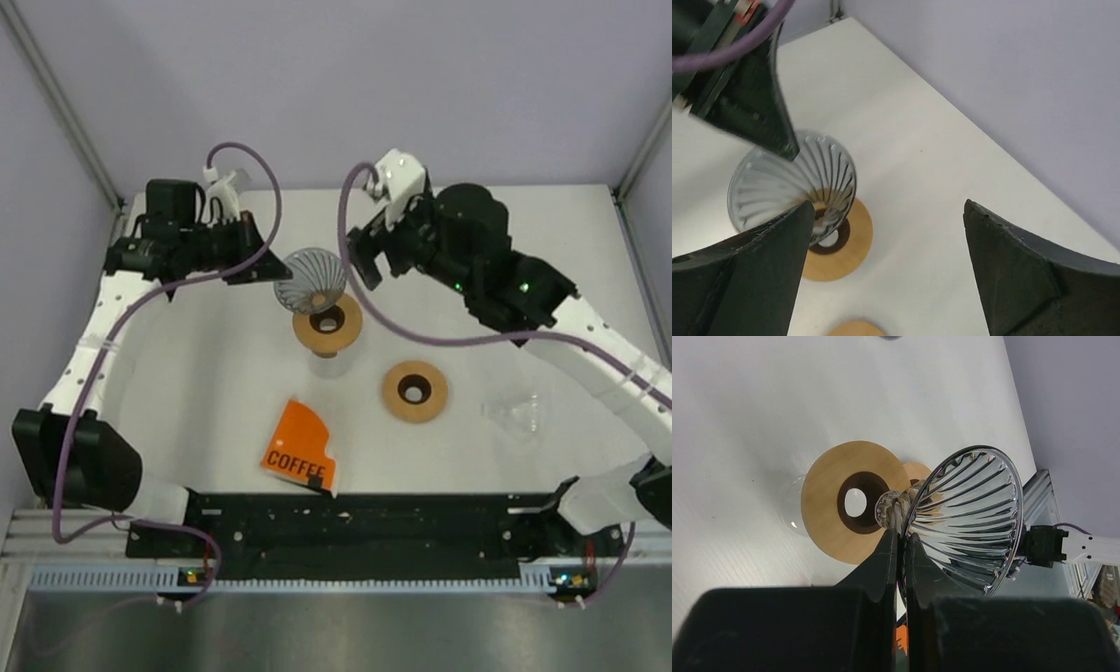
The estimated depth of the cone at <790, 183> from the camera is 26.2 cm.
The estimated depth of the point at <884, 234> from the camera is 50.5 cm.
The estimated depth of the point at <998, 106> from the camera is 59.2 cm.
